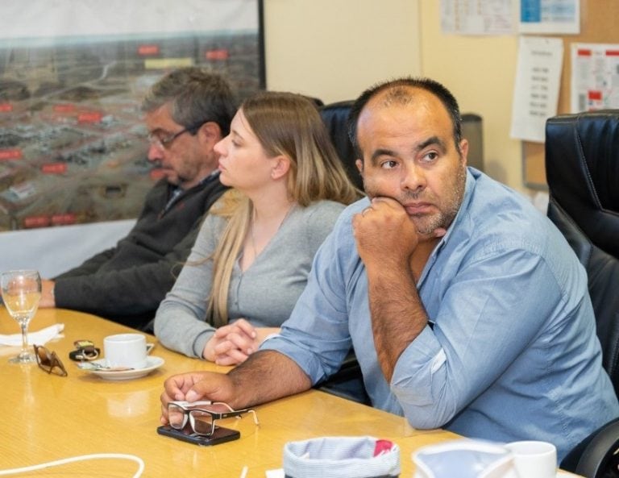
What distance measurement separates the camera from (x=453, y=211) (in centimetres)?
337

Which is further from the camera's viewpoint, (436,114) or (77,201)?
(77,201)

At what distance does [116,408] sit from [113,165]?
11.0ft

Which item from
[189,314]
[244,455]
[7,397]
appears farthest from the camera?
[189,314]

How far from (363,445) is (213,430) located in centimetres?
83

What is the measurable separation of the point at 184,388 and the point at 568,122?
101 cm

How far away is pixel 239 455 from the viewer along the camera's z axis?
114 inches

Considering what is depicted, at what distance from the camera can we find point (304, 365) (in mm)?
3648

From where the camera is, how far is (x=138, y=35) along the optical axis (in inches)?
263

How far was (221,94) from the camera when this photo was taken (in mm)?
5943

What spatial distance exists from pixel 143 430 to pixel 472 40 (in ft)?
12.8

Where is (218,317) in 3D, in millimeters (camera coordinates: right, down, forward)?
(-230, 198, 4655)

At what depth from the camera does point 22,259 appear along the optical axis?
21.4ft

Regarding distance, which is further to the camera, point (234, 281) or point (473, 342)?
point (234, 281)

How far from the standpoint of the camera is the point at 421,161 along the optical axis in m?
3.35

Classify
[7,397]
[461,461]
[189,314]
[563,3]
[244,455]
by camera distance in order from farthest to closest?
[563,3], [189,314], [7,397], [244,455], [461,461]

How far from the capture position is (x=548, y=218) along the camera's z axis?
3.66 m

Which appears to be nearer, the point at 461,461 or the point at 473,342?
the point at 461,461

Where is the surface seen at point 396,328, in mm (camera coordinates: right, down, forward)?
(151, 156, 3206)

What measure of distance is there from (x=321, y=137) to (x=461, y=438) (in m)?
1.90

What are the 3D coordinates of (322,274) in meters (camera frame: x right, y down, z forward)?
(0.03, 0.07, 3.79)

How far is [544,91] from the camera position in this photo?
6.24 m

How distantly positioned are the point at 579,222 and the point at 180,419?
3.71ft
